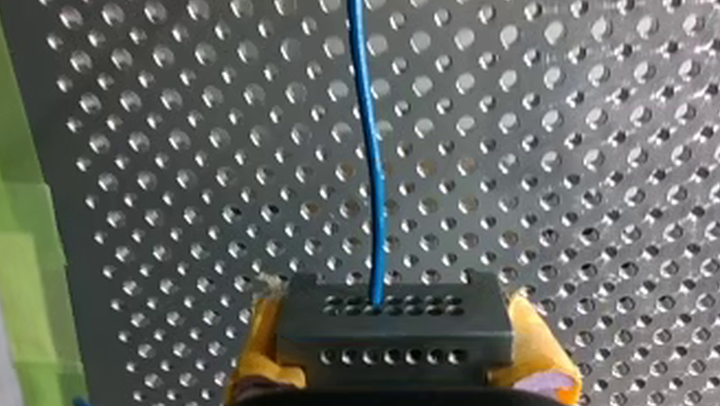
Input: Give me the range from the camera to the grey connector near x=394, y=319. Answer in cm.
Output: 11.8 centimetres
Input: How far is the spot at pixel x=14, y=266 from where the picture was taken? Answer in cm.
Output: 36.1 centimetres
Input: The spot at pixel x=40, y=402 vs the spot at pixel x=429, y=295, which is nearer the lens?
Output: the spot at pixel x=429, y=295
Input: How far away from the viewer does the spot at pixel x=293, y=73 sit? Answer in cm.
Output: 31.3 centimetres
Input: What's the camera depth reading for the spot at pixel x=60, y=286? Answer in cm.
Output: 36.3 centimetres
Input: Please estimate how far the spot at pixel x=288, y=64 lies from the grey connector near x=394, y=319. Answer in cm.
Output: 21.6 centimetres
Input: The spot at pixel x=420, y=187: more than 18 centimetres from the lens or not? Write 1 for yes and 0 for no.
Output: 1
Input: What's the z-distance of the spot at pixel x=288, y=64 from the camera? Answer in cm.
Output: 31.2 centimetres
